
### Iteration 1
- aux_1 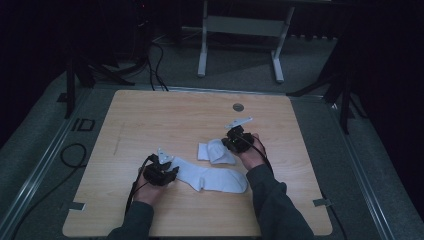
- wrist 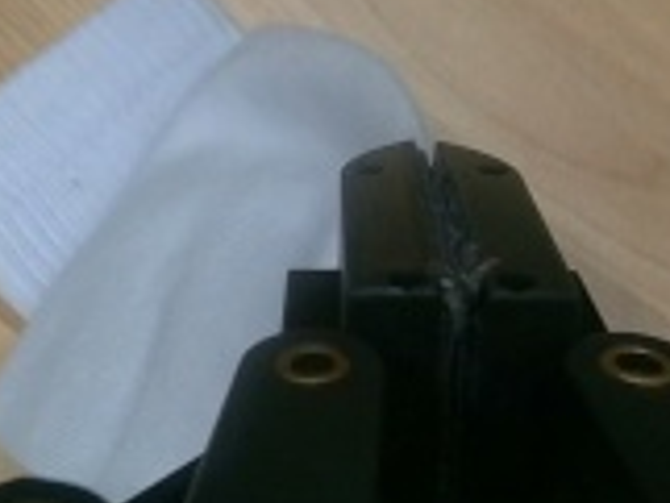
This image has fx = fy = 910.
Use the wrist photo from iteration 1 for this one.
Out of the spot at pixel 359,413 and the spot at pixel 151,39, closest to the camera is the spot at pixel 359,413.
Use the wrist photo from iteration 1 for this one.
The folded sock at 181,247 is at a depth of 16.7 cm.

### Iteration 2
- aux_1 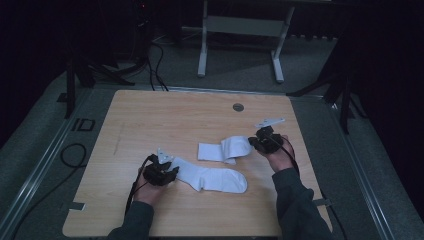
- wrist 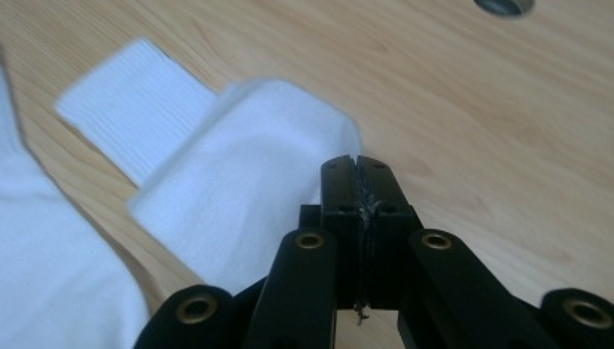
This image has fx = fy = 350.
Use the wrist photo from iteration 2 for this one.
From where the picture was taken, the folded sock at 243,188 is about 18.7 cm away.
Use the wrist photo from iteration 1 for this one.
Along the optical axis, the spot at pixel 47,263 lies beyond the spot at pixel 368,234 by 7.7 cm.
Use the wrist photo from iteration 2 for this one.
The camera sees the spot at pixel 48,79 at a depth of 22.3 cm.
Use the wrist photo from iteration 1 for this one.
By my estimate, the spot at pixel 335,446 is 6.6 cm from the camera.
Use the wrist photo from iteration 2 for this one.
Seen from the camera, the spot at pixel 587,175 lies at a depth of 20.1 cm.
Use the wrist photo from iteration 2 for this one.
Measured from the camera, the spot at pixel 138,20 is 24.3 cm away.
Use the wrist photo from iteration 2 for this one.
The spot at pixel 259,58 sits 23.2 cm from the camera.
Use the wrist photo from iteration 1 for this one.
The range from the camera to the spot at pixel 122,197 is 17.1 cm.
